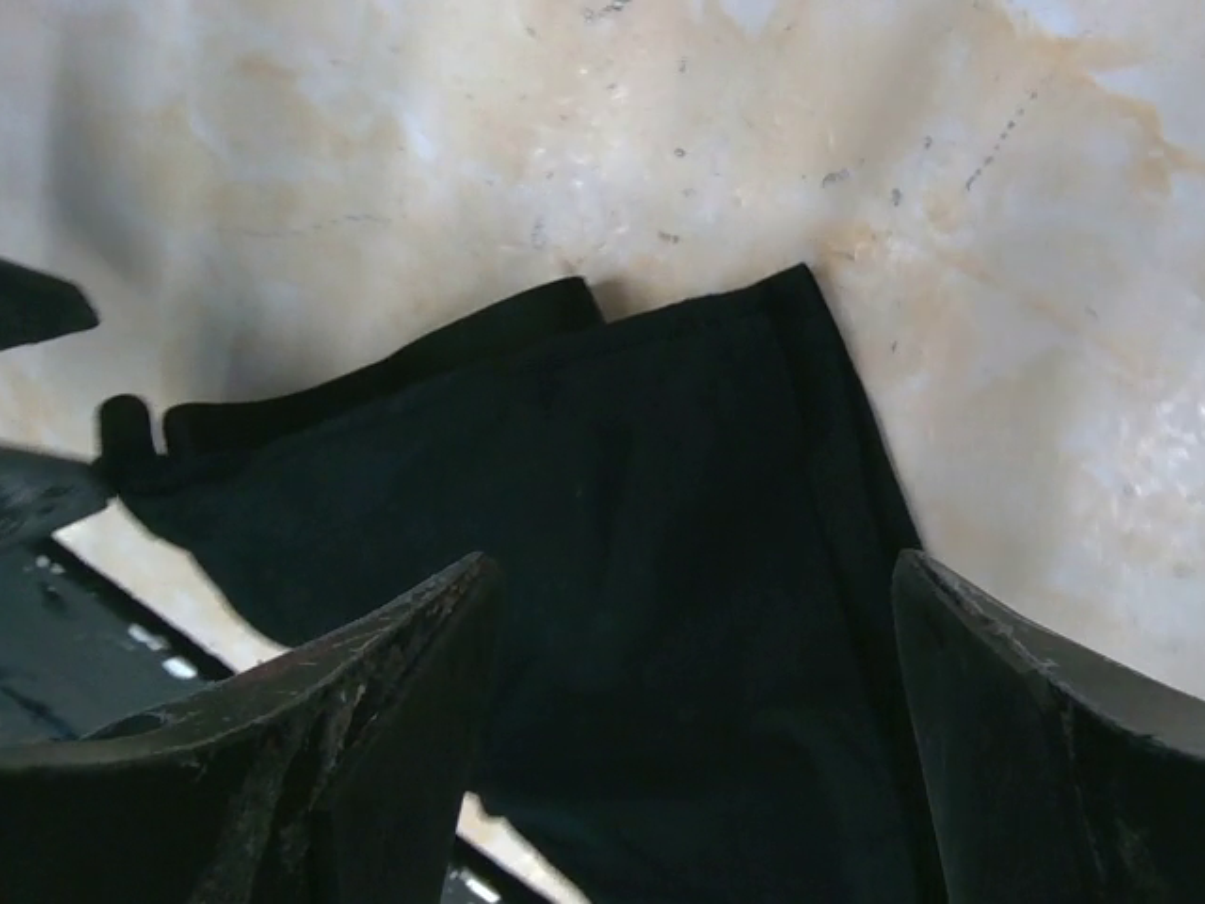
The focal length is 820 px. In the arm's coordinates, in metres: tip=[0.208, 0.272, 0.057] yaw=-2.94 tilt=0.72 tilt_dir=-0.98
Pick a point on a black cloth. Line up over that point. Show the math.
Black cloth: at (650, 456)
Where the gripper would land: (757, 512)
Gap right in the image: about -0.025 m
Gap up in the image: about 0.011 m
Image right, in the arm's axes = (cos(yaw), sin(yaw)) = (cos(-2.94), sin(-2.94)) = (-0.980, -0.200)
Image up, in the arm's axes = (-sin(yaw), cos(yaw)) = (0.200, -0.980)
Move = gap right * image right + gap up * image up = -0.025 * (-0.980, -0.200) + 0.011 * (0.200, -0.980) = (0.027, -0.006) m
Target = tip + move = (0.208, 0.272) + (0.027, -0.006) = (0.235, 0.266) m
Length of the move = sqrt(0.027^2 + (-0.006)^2) = 0.028 m
Lined up already (within 0.02 m)? 0.028 >= 0.02, so no
